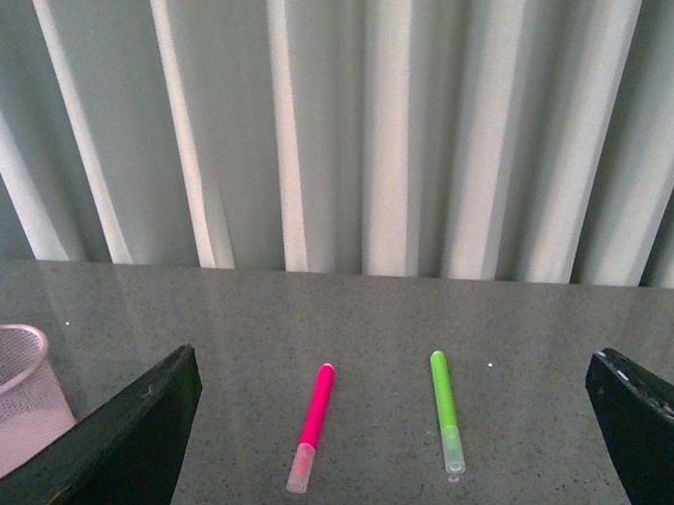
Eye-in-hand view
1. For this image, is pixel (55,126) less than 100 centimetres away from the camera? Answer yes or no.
Yes.
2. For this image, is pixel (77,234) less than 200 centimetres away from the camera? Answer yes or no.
Yes.
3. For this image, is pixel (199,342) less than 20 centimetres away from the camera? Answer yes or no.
No.
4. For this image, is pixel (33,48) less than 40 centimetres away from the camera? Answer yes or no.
No.
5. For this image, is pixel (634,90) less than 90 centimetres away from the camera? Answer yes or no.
Yes.
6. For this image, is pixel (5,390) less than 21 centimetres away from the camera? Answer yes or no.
No.
